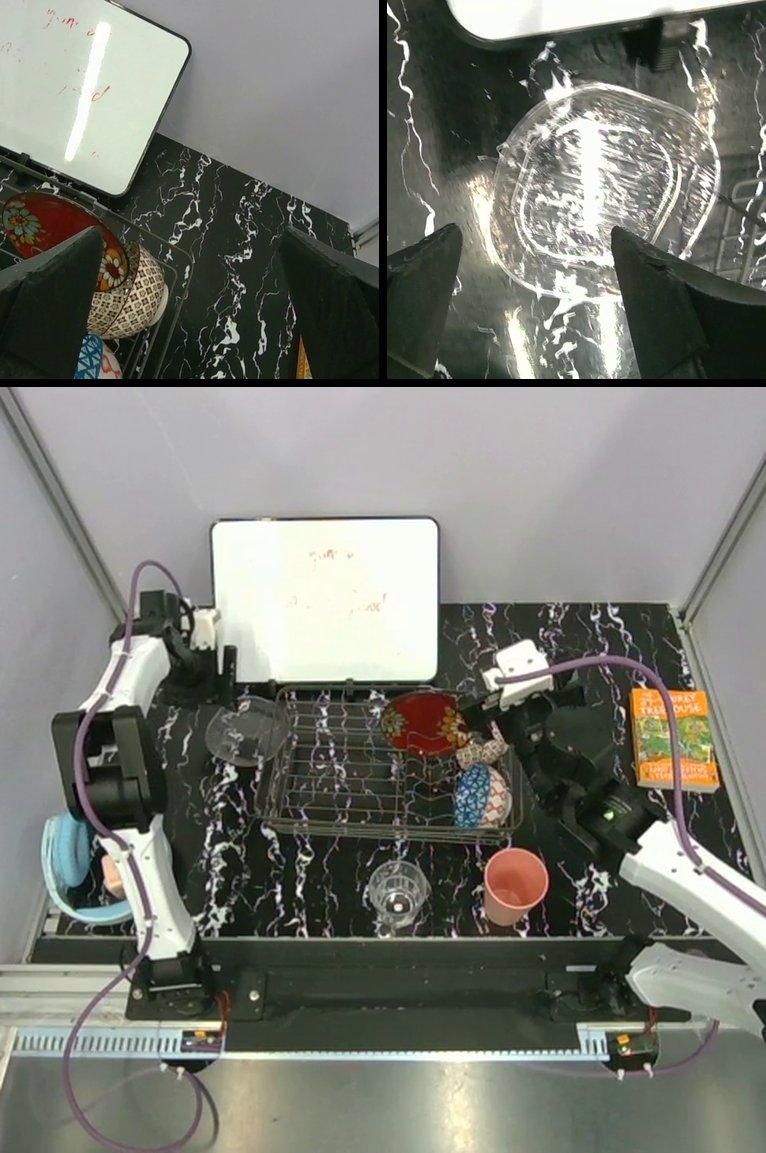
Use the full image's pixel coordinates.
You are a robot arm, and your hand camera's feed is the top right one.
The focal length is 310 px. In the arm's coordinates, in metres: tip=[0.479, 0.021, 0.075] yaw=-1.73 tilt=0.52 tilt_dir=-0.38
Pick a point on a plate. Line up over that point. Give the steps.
Plate: at (603, 186)
Going straight down, the gripper lands at: (526, 188)
Error right in the image ≈ 0.054 m
Error up in the image ≈ 0.001 m
Image right, in the arm's axes = (cos(yaw), sin(yaw)) = (cos(-1.73), sin(-1.73)) = (-0.159, -0.987)
Image up, in the arm's axes = (-sin(yaw), cos(yaw)) = (0.987, -0.159)
Move = error right × image right + error up × image up = 0.054 × (-0.159, -0.987) + 0.001 × (0.987, -0.159) = (-0.008, -0.053) m
Goal = tip + move = (0.479, 0.021) + (-0.008, -0.053) = (0.471, -0.032) m
Distance to move = √((-0.008)² + (-0.053)²) = 0.054 m
Lined up already (within 0.02 m)? 0.054 ≥ 0.02, so no
